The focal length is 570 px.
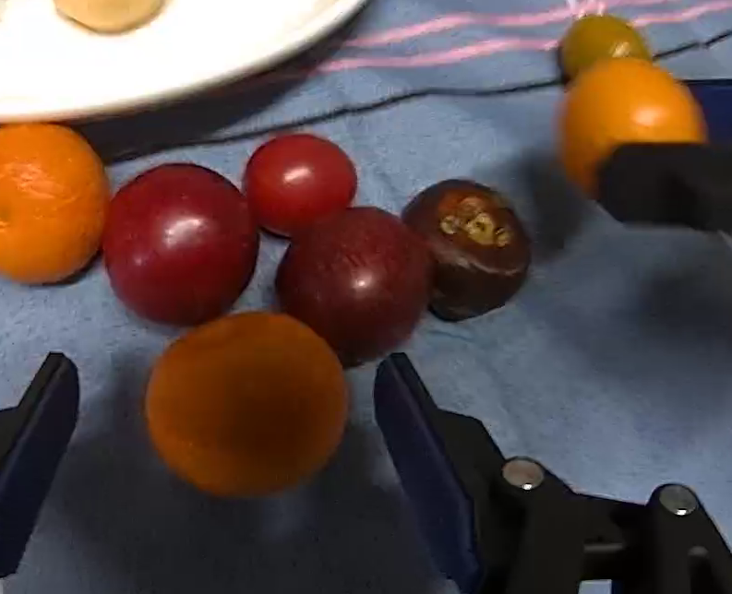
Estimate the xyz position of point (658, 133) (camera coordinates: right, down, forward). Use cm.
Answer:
(6.9, -3.3, 11.4)

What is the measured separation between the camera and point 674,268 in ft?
0.654

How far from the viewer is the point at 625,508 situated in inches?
3.32

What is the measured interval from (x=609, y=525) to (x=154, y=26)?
197 mm

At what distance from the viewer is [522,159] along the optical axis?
0.196 metres

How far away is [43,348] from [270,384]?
2.85 inches

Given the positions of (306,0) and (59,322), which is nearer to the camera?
(59,322)

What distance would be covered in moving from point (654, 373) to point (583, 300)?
3.9 cm

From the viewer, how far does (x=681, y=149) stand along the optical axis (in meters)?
0.104

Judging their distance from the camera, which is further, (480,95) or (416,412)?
(480,95)

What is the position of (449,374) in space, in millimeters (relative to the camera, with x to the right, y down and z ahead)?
(25, 23, 166)

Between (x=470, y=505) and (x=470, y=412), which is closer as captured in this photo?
(x=470, y=505)

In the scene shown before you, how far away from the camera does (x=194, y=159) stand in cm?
16.6

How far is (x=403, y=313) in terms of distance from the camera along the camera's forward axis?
14.2 cm

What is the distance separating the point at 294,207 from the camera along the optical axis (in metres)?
0.151

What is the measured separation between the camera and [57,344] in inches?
5.52

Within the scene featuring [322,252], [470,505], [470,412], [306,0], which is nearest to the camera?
[470,505]

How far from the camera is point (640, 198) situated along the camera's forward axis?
11.4 centimetres

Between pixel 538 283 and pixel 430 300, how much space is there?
44 millimetres

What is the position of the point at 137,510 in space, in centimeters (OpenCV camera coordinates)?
(-5.6, 5.8, 13.3)

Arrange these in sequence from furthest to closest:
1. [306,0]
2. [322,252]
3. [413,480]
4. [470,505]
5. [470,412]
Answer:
[306,0]
[470,412]
[322,252]
[413,480]
[470,505]

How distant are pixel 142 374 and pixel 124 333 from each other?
0.013 metres

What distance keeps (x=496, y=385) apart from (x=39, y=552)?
13.6cm
